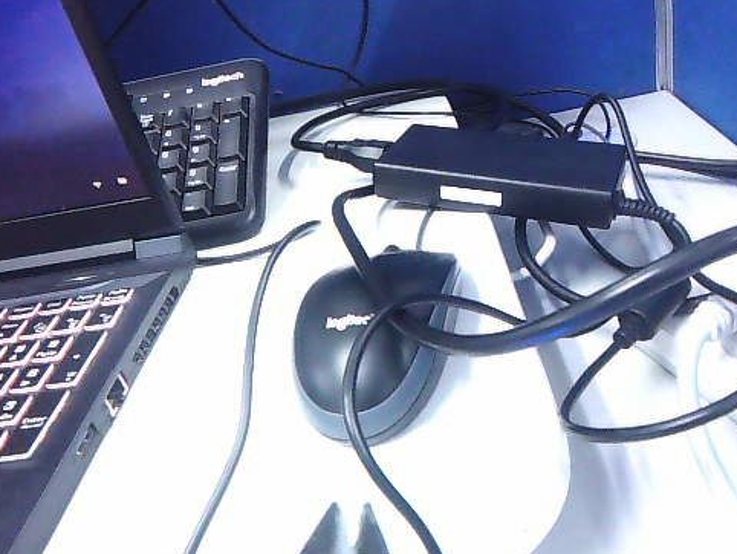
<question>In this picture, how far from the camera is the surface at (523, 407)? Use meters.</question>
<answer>0.249</answer>
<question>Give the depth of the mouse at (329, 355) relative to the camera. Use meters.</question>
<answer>0.260</answer>
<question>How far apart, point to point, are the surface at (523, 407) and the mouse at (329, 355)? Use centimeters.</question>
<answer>7.3</answer>
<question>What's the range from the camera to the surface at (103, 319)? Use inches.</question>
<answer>13.2</answer>
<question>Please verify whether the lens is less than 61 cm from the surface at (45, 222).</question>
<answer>Yes.</answer>
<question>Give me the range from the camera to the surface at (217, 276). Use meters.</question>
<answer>0.386</answer>
